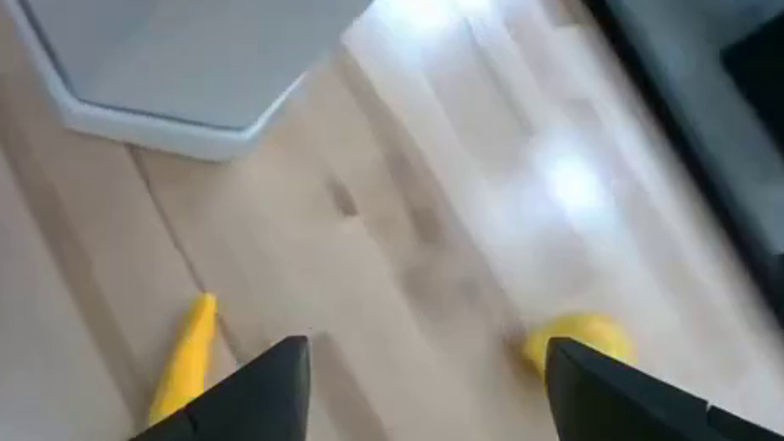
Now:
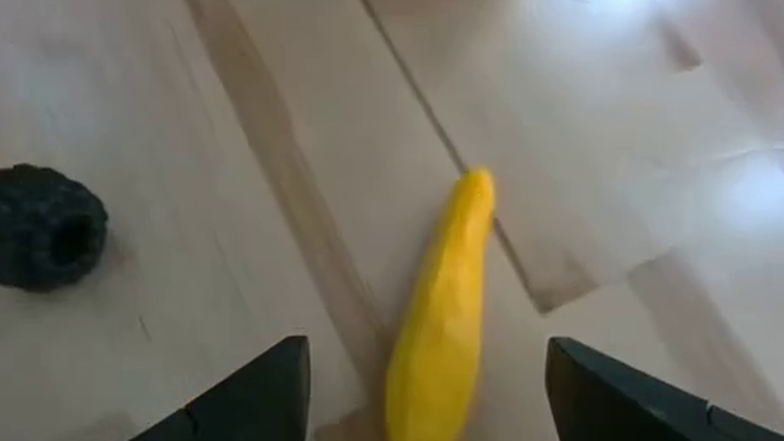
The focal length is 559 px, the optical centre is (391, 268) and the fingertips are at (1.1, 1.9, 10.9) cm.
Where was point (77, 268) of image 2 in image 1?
out of view
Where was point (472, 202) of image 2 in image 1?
[201, 315]
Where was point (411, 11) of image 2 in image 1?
[174, 180]
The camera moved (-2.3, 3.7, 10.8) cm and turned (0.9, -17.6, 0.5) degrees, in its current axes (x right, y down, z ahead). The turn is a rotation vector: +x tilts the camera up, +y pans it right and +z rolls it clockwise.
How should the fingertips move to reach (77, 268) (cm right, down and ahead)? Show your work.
Match in image 1: out of view, so can't triangulate
Depth by eye ~ 10.7 cm
Right of the camera = (x - centre x) * depth / focal length = (77 - 391) * 10.7 / 559 = -6.0 cm
Down from the camera = (y - centre y) * depth / focal length = (268 - 268) * 10.7 / 559 = 0.0 cm
Offset = (right, down, depth) - fingertips = (-6.0, 0.0, 10.7) - (1.1, 1.9, 10.9) = (-7.1, -1.9, -0.2) cm
Between the fingers? no
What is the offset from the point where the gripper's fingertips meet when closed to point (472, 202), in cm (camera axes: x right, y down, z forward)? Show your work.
Match in image 1: (201, 315)
Lens distortion: small
Without the rotation = (201, 315) rotated by (-0.9, 17.6, -0.5) degrees = (380, 322)
Shift in y = 322 - 202 = 120 px
Pixels from centre = 322 - 268 = 54 px
Depth = (focal length * move down - pixels from centre * move ahead) / shift = (559 * 3.7 - 54 * 10.8) / 120 = (2068.3 - 583.2) / 120 = 1485.1 / 120 = 12.4 cm
Right of the camera = (x - centre x) * depth / focal length = (472 - 391) * 12.4 / 559 = 1.8 cm
Down from the camera = (y - centre y) * depth / focal length = (202 - 268) * 12.4 / 559 = -1.5 cm
Offset = (right, down, depth) - fingertips = (1.8, -1.5, 12.4) - (1.1, 1.9, 10.9) = (0.7, -3.4, 1.5) cm
Between the fingers? no
